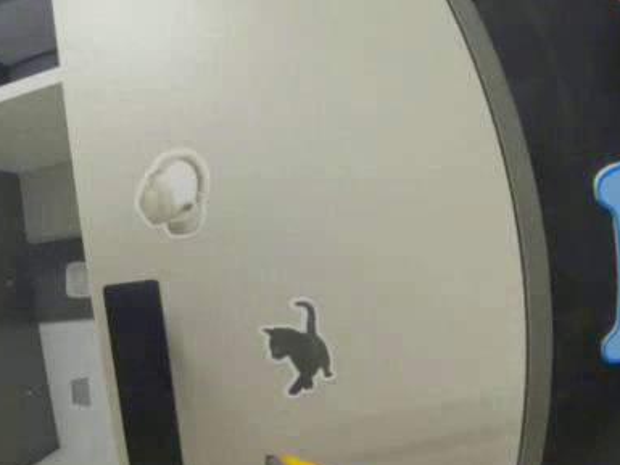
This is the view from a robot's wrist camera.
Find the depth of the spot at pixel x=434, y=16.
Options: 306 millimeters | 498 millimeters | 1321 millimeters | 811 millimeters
306 millimeters

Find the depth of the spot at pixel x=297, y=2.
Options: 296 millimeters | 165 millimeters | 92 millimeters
296 millimeters

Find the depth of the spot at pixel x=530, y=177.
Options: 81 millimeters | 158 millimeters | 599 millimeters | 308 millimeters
308 millimeters

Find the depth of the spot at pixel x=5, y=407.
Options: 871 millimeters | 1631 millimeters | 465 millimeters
465 millimeters

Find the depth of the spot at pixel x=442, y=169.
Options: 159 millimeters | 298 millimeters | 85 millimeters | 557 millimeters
298 millimeters

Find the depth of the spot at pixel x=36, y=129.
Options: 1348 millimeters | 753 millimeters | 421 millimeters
421 millimeters

